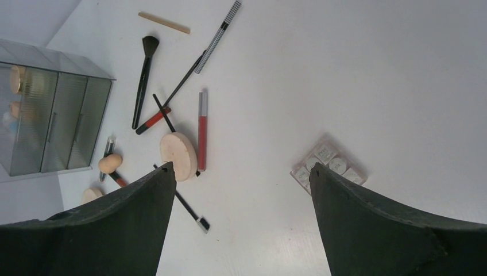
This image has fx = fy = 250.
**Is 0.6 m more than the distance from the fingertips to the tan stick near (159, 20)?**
yes

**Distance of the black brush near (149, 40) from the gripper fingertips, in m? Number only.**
0.419

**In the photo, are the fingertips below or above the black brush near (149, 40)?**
below

